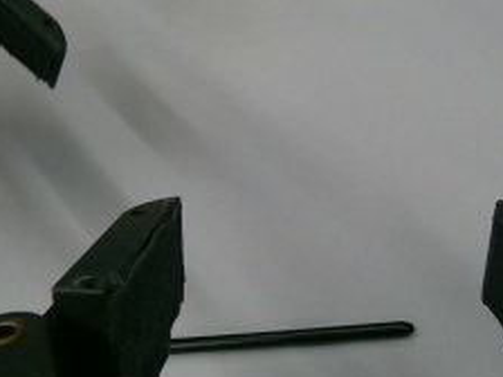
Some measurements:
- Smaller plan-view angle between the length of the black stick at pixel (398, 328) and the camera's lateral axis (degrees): 0 degrees
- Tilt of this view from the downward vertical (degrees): 37 degrees
